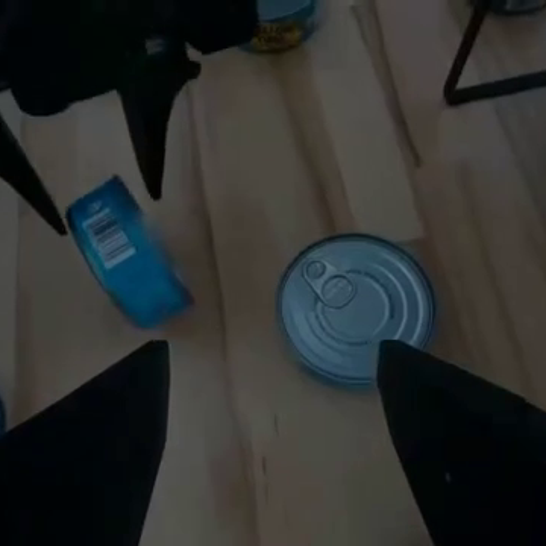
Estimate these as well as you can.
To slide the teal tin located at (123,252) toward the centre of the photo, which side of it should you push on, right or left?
left
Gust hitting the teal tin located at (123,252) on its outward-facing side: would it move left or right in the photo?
right
